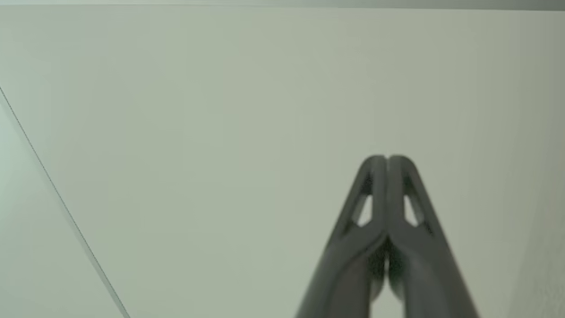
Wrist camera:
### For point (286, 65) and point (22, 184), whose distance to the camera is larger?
point (22, 184)

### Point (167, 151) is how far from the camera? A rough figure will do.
98 centimeters

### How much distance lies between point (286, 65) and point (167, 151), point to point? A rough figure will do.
34 centimeters

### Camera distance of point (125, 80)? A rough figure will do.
89 centimeters

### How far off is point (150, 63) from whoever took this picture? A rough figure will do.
85 centimeters

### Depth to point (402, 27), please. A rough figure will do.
66 centimeters

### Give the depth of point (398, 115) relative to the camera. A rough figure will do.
75 centimeters

